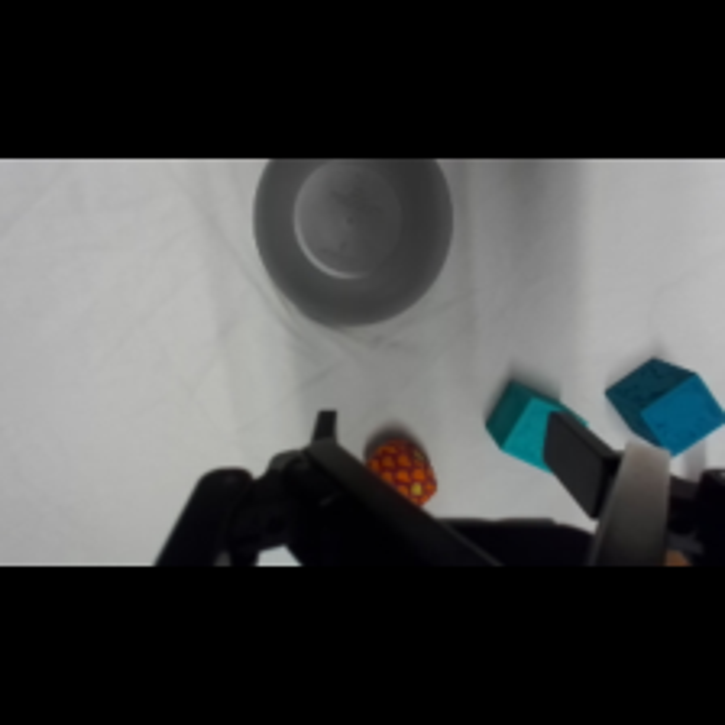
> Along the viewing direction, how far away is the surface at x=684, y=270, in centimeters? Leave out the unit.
34.7
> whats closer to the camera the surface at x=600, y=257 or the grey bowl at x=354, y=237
grey bowl at x=354, y=237
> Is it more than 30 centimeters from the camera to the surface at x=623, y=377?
Yes
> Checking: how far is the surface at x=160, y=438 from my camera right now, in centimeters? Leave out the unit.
39.0
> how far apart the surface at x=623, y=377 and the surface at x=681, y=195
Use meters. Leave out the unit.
0.162
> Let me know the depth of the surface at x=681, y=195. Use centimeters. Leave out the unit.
33.3
